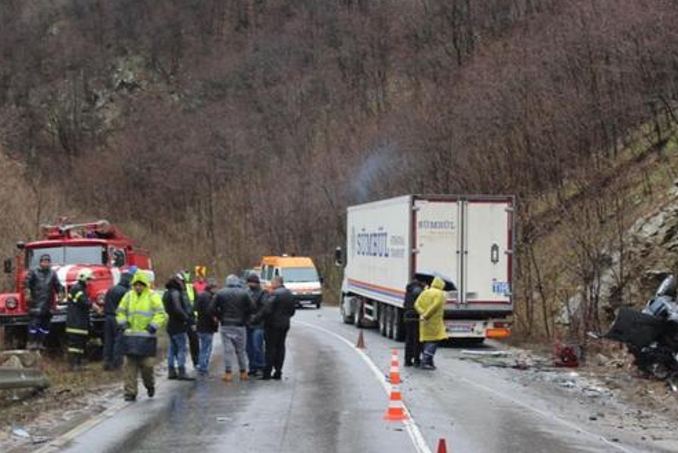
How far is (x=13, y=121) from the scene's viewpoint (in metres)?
65.9

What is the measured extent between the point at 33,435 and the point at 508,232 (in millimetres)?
14913

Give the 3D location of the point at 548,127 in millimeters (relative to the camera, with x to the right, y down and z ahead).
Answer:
(6899, -3266, 33192)

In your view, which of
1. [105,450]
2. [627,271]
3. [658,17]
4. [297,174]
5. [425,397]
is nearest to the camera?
[105,450]

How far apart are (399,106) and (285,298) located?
3973 cm

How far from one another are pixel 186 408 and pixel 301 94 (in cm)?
6472

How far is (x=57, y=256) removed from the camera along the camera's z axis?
21.3m

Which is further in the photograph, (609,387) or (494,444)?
(609,387)

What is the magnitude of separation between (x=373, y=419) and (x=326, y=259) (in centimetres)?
4379

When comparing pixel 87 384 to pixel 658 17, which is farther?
pixel 658 17

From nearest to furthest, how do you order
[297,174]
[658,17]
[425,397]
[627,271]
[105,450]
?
[105,450] → [425,397] → [627,271] → [658,17] → [297,174]

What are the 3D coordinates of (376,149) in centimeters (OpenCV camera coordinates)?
(190, -394, 5135)

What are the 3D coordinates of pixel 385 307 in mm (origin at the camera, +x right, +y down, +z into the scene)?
(1283, 2227, 27460)

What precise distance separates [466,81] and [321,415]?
32886 millimetres

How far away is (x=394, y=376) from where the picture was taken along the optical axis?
44.9 ft

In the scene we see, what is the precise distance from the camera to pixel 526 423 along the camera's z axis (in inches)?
496

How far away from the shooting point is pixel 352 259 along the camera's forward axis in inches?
1245

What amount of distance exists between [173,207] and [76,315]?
61908mm

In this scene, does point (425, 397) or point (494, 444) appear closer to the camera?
point (494, 444)

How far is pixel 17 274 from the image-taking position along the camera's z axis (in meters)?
21.1

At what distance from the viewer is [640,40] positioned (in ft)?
104

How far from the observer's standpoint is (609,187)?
2493 centimetres

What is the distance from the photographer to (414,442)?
10.8 meters
